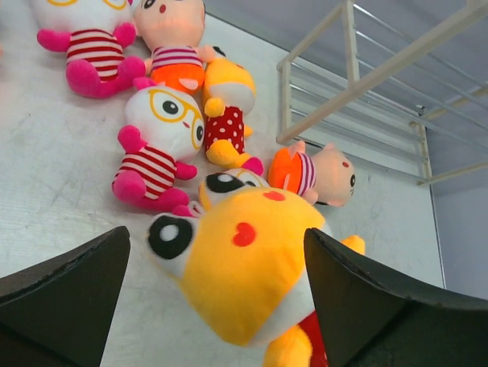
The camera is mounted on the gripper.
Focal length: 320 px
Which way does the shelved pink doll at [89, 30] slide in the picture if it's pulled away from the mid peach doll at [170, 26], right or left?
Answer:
Left.
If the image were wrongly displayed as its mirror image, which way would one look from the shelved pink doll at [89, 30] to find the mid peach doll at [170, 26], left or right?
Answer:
Left.
